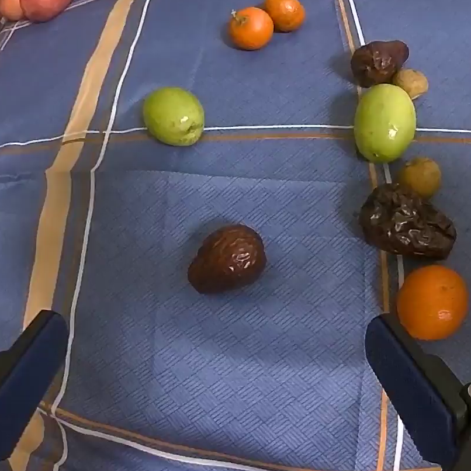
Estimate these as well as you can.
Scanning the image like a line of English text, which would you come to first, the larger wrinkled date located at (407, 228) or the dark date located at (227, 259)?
The dark date.
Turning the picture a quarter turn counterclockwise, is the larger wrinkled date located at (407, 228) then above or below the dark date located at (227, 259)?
Above.
